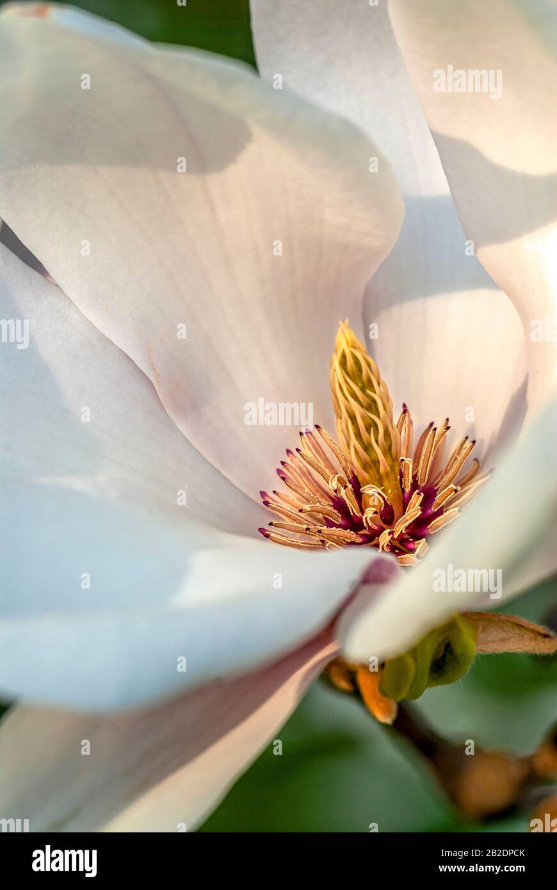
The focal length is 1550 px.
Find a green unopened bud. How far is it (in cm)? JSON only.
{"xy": [431, 661], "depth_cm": 16.8}
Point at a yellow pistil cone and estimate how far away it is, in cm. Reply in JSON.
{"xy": [364, 415], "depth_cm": 19.3}
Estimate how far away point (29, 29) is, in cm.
16.3
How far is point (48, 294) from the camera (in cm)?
19.3
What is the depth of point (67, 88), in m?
0.17
